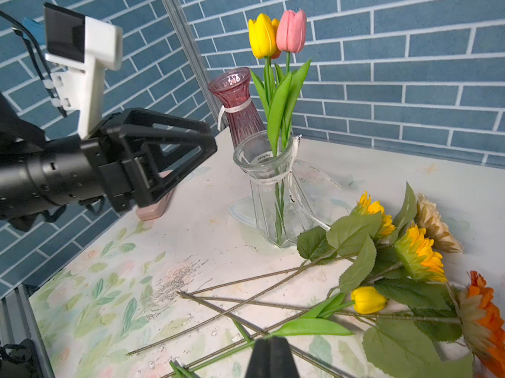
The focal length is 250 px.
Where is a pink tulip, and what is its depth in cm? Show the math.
Location: (292, 26)
Edges: (277, 30), (305, 31)
Span in pixels = √((305 - 277)² + (31 - 30)²) = 28 px
Real span ≈ 3.3 cm
Distance from the camera = focal length · real span / span in pixels = 250 · 3.3 / 28 = 29.5 cm
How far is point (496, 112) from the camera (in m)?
0.426
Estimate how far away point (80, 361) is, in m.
0.436
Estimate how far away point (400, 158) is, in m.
0.542
